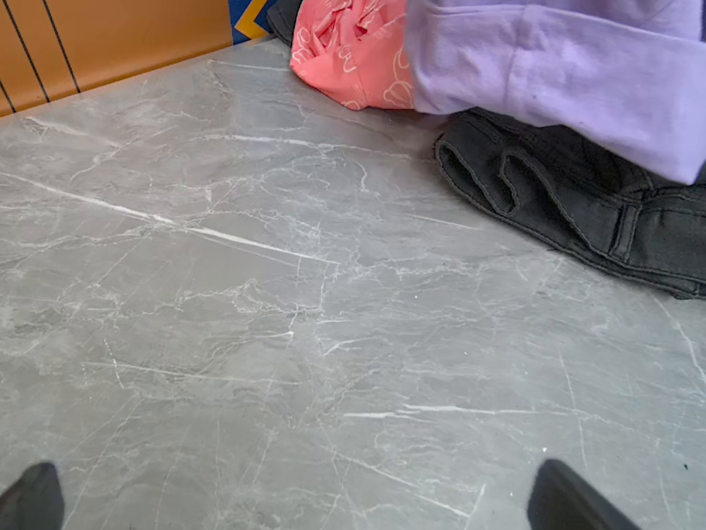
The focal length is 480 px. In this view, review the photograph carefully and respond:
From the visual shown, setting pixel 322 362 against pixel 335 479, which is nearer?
pixel 335 479

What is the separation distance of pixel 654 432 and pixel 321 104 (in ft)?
1.27

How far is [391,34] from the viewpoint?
45.5cm

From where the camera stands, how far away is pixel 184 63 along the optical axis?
544 mm

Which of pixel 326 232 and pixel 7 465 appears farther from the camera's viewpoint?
pixel 326 232

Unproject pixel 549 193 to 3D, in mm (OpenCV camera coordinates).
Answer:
(156, -57, 408)

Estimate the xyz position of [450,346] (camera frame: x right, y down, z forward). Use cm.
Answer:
(6.7, 5.2, 36.3)

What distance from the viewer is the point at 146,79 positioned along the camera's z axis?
524mm

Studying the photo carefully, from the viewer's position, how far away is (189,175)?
0.44 metres

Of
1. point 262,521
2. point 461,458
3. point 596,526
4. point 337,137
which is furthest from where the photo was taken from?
point 337,137

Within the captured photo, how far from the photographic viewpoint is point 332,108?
51.3 centimetres

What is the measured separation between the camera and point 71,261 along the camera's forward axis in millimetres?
376

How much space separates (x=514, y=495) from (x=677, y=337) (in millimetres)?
175

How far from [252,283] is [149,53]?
35.3cm

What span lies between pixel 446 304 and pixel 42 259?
32.5 cm

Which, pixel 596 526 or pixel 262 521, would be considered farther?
pixel 262 521

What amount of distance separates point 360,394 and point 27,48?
0.48 m

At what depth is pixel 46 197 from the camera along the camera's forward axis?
41.3cm

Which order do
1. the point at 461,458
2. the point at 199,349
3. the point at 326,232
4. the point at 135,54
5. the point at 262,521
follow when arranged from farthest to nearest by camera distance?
the point at 135,54 > the point at 326,232 > the point at 199,349 > the point at 461,458 > the point at 262,521

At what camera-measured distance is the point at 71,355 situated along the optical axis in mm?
333

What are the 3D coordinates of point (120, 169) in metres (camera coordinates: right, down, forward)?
(-0.226, -0.086, 0.439)

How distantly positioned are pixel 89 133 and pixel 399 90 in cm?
31.8

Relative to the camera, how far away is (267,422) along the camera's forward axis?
0.32m
